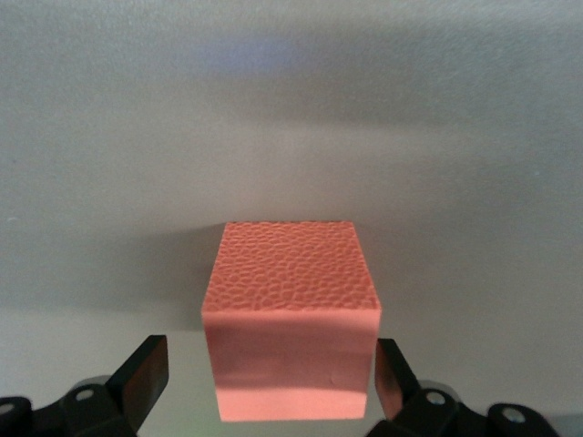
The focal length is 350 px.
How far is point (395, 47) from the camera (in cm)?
13.0
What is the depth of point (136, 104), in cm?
13.8
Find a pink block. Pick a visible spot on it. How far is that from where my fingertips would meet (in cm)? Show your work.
Where the fingertips would meet: at (272, 355), depth: about 16.4 cm
Pink block: at (292, 307), depth: about 11.9 cm
Ahead = object depth - fingertip depth = 11.9 - 16.4 = -4.5 cm
Right of the fingertips: about 1.0 cm
Down from the fingertips: about -3.4 cm
Total distance = sqrt(ahead^2 + right^2 + down^2) = sqrt((-4.5)^2 + 1.0^2 + (-3.4)^2) = 5.7 cm
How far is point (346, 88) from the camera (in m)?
0.137
